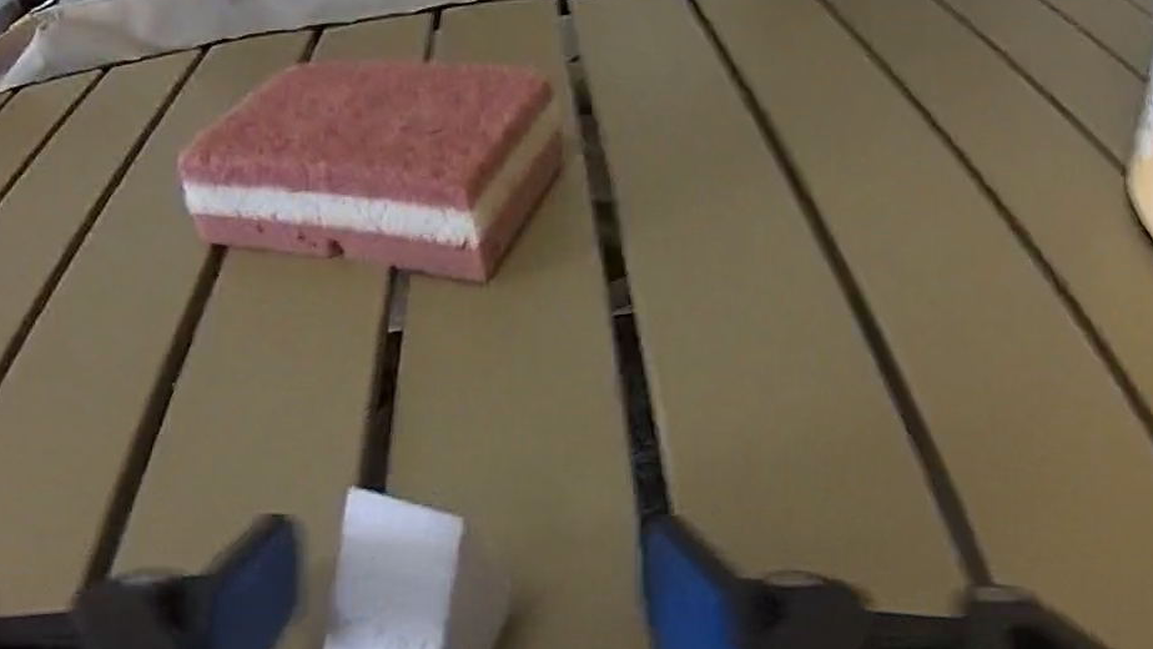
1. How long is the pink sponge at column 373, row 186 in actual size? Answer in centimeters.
11.4 cm
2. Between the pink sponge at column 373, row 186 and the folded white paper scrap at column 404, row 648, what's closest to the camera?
the folded white paper scrap
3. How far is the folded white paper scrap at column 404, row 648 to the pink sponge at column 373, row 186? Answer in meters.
0.143 m
